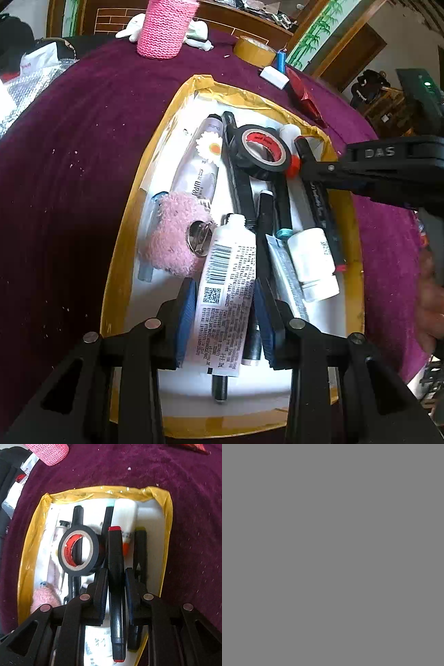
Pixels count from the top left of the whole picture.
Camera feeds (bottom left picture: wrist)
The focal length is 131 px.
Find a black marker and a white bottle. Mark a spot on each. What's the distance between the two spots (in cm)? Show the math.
Black marker: at (115, 568), depth ≈ 11.5 cm
White bottle: at (124, 517), depth ≈ 14.2 cm
Difference across the image ≈ 5.1 cm
Depth difference = 14.2 - 11.5 = 2.7 cm
Total distance = sqrt(difference across the image^2 + depth difference^2) = sqrt(5.1^2 + 2.7^2) = 5.8 cm
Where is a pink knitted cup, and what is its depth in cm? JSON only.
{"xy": [45, 445], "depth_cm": 20.8}
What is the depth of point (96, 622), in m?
0.066
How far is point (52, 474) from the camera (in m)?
0.263
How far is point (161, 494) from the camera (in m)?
0.116
